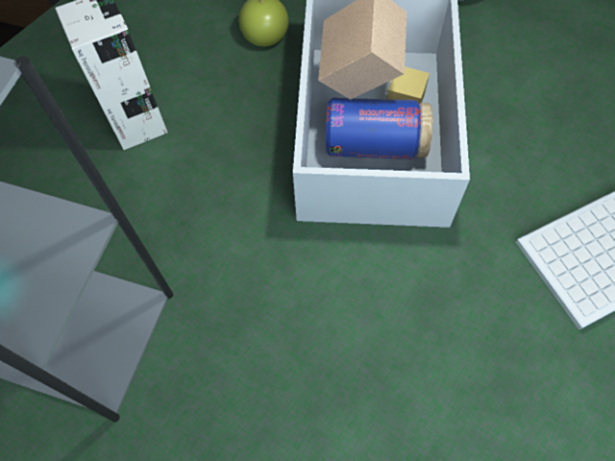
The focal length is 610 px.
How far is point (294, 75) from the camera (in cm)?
91.8
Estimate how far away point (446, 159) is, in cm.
80.2
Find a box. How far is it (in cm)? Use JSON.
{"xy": [363, 46], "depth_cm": 71.8}
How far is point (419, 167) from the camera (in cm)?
83.9
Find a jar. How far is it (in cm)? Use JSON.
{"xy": [378, 128], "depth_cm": 78.3}
